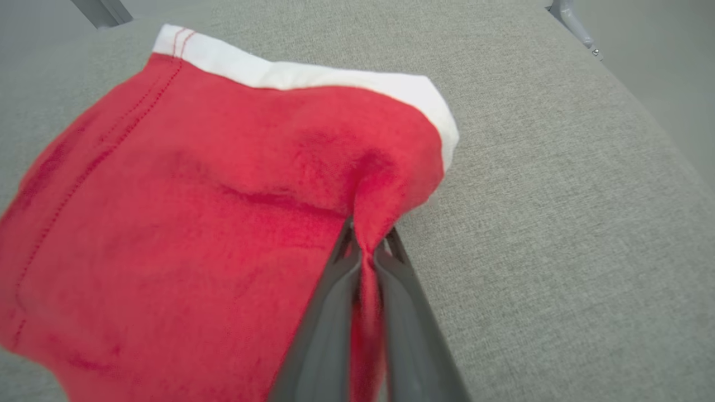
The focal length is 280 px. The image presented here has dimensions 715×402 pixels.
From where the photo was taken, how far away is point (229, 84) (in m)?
0.183

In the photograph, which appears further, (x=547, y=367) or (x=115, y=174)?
(x=115, y=174)

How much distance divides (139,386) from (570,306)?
19.7cm

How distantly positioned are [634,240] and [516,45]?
0.512ft

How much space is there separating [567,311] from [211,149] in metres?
0.195

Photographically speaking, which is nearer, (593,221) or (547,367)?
(547,367)

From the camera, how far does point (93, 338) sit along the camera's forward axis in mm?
125

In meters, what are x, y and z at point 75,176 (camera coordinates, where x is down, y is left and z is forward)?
(-0.014, 0.166, 0.155)

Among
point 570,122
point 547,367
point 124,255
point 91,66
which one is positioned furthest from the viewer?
point 91,66

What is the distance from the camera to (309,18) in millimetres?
220

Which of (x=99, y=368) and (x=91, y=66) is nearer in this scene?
(x=99, y=368)

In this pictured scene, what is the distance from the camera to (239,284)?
4.92 inches

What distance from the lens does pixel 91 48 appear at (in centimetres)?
21.4

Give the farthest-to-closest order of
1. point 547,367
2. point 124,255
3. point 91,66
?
point 91,66 > point 124,255 > point 547,367

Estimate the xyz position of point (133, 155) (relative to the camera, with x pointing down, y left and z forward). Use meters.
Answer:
(-0.026, 0.132, 0.158)

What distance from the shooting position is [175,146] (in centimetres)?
15.8

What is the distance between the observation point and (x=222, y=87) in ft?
0.595

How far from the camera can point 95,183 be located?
153mm

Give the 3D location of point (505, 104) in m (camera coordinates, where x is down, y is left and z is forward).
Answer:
(-0.061, -0.095, 0.176)

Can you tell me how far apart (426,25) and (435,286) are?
0.198 metres

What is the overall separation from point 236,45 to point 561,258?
25.0cm

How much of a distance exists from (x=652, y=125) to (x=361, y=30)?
210mm

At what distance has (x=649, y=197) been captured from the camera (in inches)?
5.71
